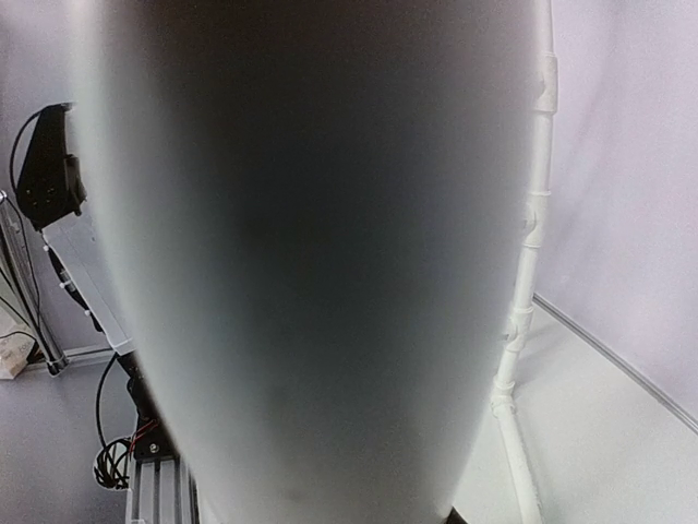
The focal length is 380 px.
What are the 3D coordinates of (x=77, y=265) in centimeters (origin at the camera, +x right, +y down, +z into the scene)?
(-29.9, 0.4, 35.6)

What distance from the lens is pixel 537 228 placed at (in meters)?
0.383

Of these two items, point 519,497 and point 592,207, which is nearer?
point 519,497

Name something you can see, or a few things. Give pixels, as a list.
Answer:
- thick upright pole (305, 262)

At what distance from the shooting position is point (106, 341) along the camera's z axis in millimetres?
667

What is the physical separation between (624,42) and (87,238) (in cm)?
83.0

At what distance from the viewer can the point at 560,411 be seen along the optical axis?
0.473 meters

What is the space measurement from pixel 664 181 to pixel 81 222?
810 millimetres

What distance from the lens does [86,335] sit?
2.096 ft

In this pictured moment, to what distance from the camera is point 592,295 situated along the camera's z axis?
2.062 ft

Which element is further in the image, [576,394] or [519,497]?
[576,394]

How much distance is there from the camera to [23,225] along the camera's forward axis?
0.510 meters

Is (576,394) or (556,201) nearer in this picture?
(576,394)

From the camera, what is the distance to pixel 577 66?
1.762 ft

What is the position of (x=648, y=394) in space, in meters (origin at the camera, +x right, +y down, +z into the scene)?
(0.517, 0.222, 0.458)

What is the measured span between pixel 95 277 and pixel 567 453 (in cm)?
64.5

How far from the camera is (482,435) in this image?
1.510 ft

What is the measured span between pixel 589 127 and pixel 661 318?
0.364m
